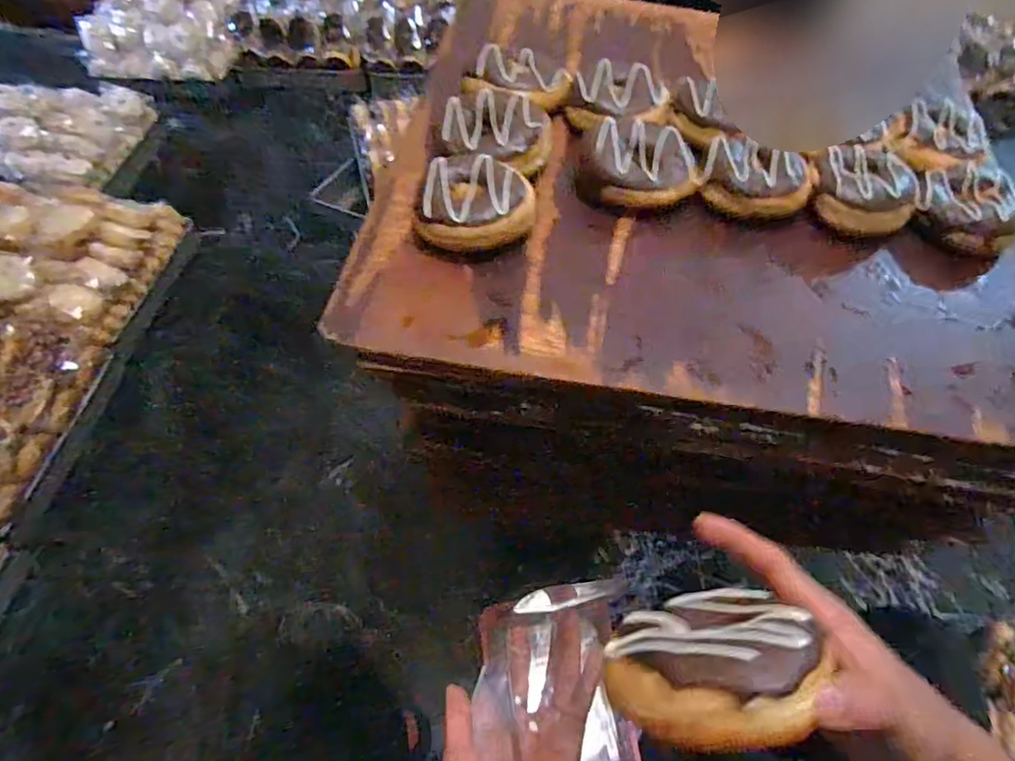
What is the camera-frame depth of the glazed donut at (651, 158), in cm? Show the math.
Opposite edges: (587, 162), (696, 162)
True span parallel to the image plane ≈ 9.5 cm
Span in the image = 696 − 587 = 109 px
Focal length ≈ 570 px
Depth = focal length × true span ÷ span in the image = 570 × 9.5 ÷ 109 = 49.7 cm
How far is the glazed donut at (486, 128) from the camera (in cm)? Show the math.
Opposite edges: (443, 112), (551, 144)
True span parallel to the image plane ≈ 9.8 cm
Span in the image = √((551 − 443)² + (144 − 112)²) = 113 px
Depth = focal length × true span ÷ span in the image = 570 × 9.8 ÷ 113 = 49.4 cm
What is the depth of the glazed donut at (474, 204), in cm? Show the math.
Opposite edges: (414, 206), (536, 206)
True span parallel to the image plane ≈ 9.8 cm
Span in the image = 536 − 414 = 122 px
Depth = focal length × true span ÷ span in the image = 570 × 9.8 ÷ 122 = 45.8 cm
